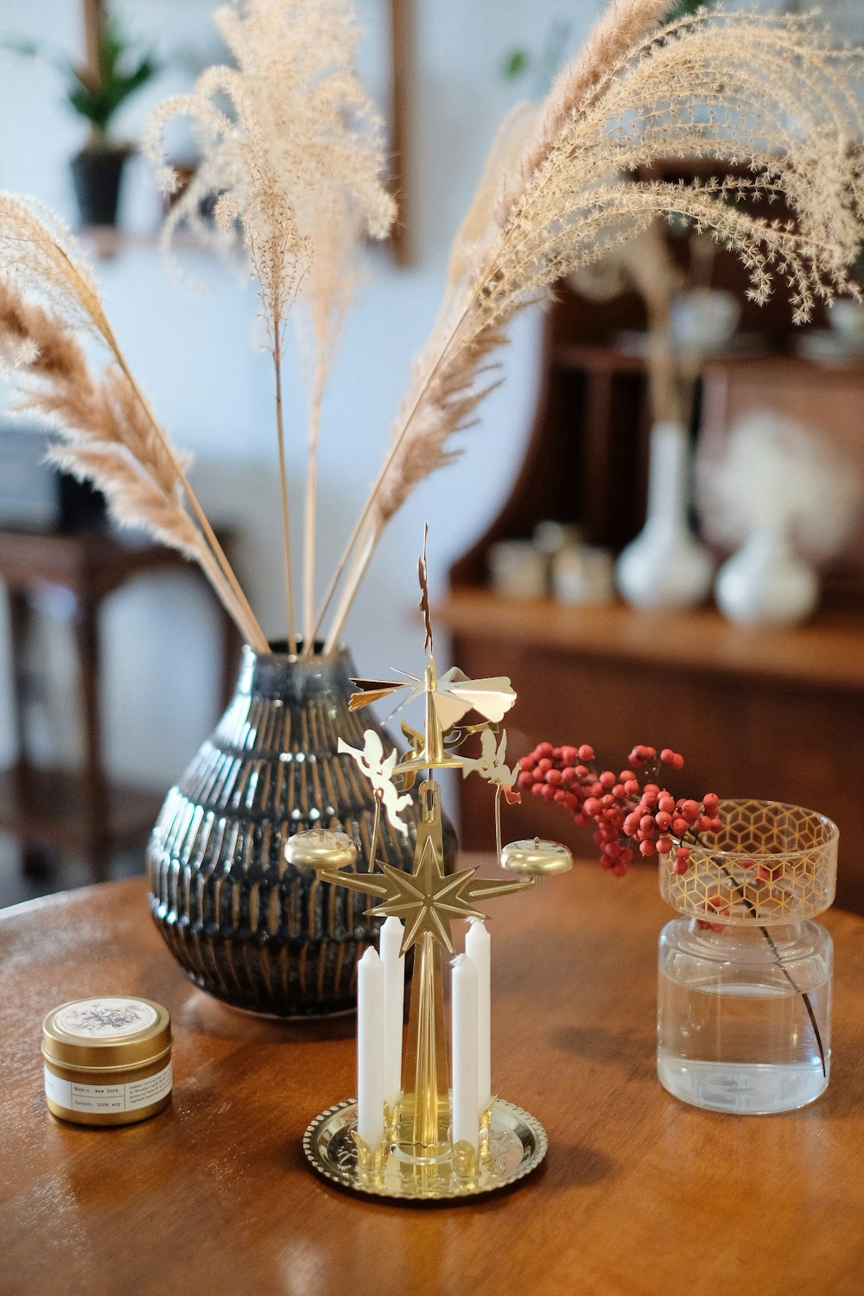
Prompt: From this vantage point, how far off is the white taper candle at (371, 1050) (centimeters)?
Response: The white taper candle at (371, 1050) has a depth from the camera of 112.2 cm.

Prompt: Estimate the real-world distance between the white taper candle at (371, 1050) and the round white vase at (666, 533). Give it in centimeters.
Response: In the real scene, the white taper candle at (371, 1050) and the round white vase at (666, 533) are separated by 122.5 cm, point to point.

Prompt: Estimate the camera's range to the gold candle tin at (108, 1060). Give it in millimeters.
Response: Seen from the camera, the gold candle tin at (108, 1060) lies at a depth of 1176 mm.

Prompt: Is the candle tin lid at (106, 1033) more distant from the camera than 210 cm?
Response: no

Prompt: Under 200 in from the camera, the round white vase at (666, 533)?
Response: yes

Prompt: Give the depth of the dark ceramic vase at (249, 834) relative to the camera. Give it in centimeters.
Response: The range from the camera to the dark ceramic vase at (249, 834) is 127.1 cm.

